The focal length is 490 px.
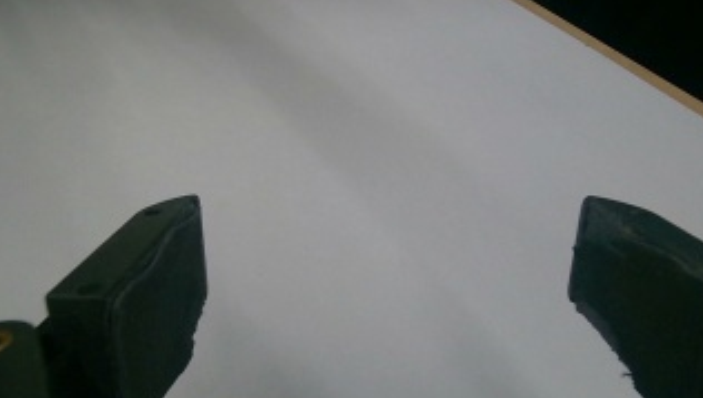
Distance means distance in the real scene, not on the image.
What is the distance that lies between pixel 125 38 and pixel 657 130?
33.1 cm

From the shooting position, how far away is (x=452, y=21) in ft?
1.225

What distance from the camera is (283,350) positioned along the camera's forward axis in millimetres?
144

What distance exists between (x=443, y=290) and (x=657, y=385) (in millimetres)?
106

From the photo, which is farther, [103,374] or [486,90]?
[486,90]

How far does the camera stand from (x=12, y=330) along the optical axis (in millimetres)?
60

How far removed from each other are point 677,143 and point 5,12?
1.300 feet

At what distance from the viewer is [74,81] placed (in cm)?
20.9

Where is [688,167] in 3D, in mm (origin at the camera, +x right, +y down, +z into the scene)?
(204, -19, 294)

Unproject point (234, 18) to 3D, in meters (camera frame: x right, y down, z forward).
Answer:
(-0.070, -0.108, 0.287)

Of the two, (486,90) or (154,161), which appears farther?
(486,90)

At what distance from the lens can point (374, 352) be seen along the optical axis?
151 millimetres

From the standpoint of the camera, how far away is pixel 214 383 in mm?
131

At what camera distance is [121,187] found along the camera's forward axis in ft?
0.564

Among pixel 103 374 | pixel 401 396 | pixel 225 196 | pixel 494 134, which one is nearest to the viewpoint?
pixel 103 374

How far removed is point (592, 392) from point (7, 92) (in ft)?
0.807

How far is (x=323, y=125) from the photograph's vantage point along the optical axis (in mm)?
230

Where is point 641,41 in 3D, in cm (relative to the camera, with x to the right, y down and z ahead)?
(85.7, -46.7, 142.1)

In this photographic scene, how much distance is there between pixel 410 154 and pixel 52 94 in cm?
15.8

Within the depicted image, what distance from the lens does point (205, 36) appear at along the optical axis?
26.4 cm

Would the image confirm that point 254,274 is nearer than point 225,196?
Yes

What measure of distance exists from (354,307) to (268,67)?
149 mm

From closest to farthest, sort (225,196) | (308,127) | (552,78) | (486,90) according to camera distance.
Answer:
1. (225,196)
2. (308,127)
3. (486,90)
4. (552,78)
